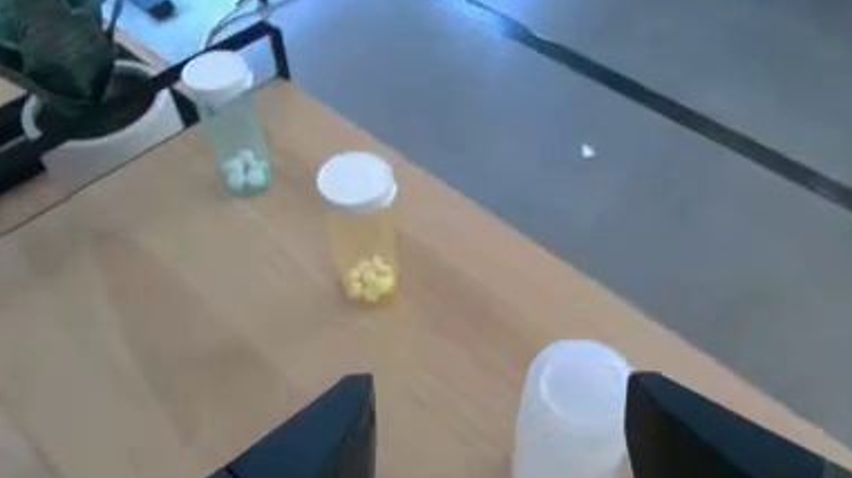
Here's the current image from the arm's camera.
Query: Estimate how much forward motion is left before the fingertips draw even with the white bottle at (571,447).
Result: ~0.075 metres
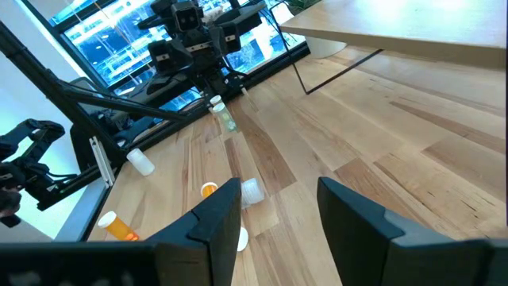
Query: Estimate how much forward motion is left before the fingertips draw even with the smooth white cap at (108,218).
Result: ~0.224 metres
